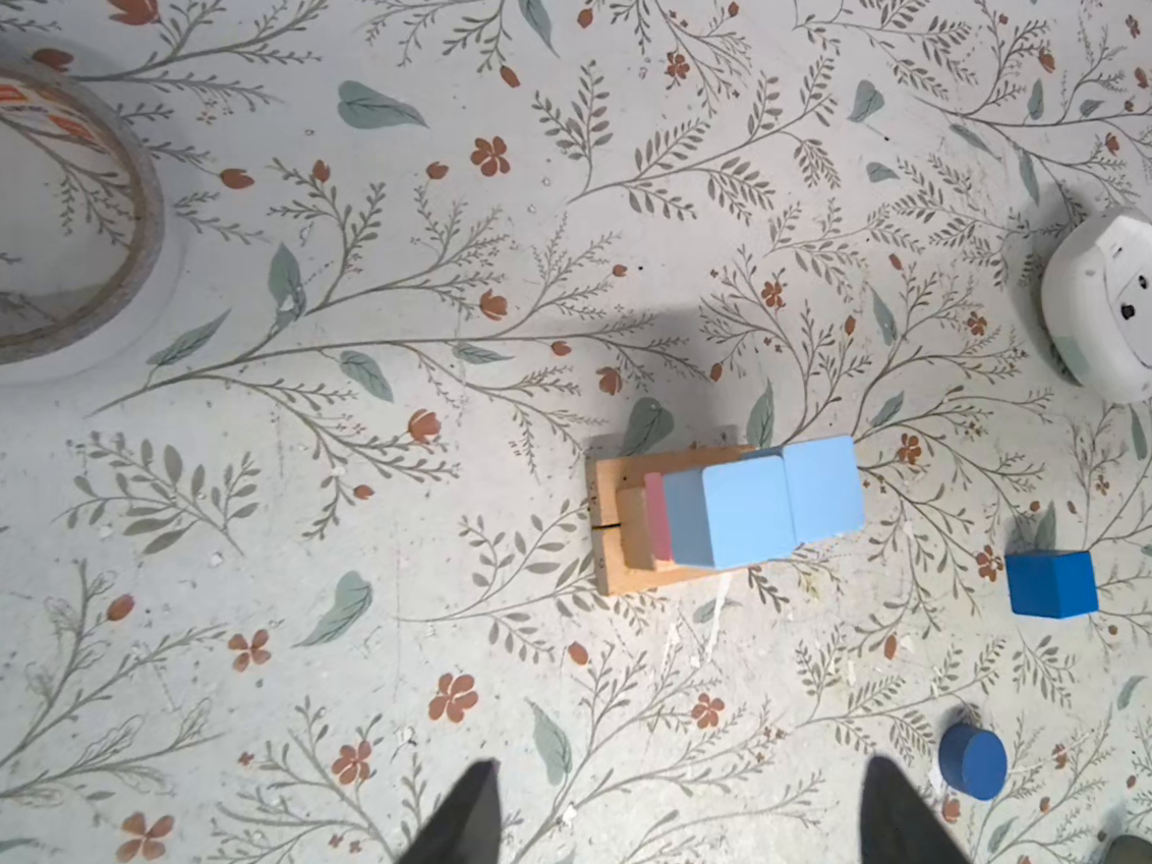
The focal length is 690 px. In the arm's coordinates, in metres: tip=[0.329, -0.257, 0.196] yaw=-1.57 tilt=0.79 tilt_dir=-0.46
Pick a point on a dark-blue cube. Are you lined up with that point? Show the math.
Dark-blue cube: pixel (1054, 587)
Where the gripper would land, going straight down: (469, 663)
Offset right in the picture ≈ 0.285 m
Offset up in the picture ≈ 0.022 m
Picture right, in the arm's axes = (cos(yaw), sin(yaw)) = (cos(-1.57), sin(-1.57)) = (0.001, -1.000)
Picture up, in the arm's axes = (-sin(yaw), cos(yaw)) = (1.000, 0.001)
Move = offset right × picture right + offset up × picture up = 0.285 × (0.001, -1.000) + 0.022 × (1.000, 0.001) = (0.022, -0.285) m
New position = tip + move = (0.329, -0.257) + (0.022, -0.285) = (0.351, -0.542) m
Distance to move = √(0.022² + (-0.285)²) = 0.286 m
Lined up (within 0.02 m)? 0.286 ≥ 0.02, so no
